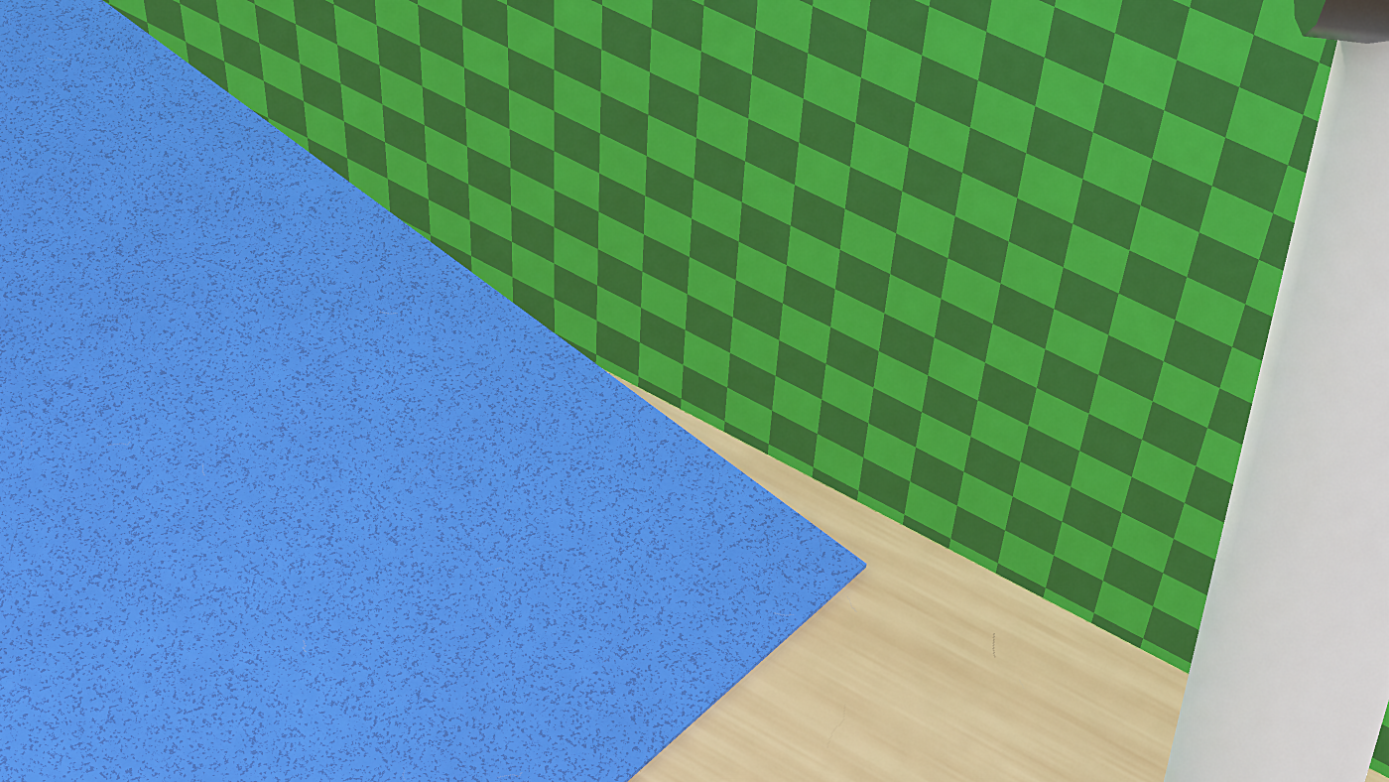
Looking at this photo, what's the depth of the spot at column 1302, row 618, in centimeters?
around 67.6cm
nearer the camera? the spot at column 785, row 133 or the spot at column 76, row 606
the spot at column 76, row 606
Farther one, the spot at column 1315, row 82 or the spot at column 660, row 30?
the spot at column 660, row 30
